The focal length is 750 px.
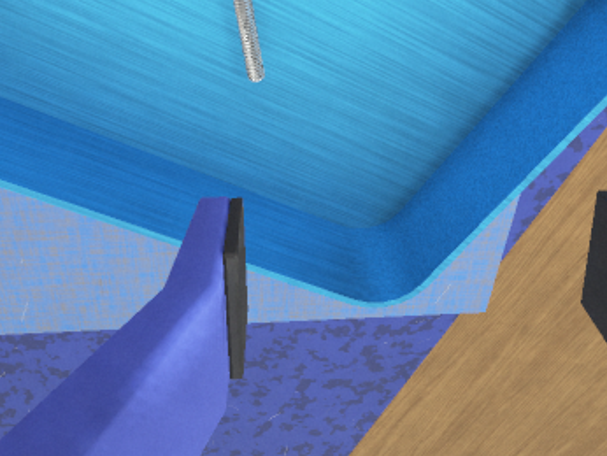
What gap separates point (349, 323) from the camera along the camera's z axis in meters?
0.474

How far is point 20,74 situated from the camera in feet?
1.058

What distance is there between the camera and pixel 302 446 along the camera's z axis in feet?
1.867

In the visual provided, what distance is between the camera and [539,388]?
1.801 metres

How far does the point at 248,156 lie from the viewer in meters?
0.368
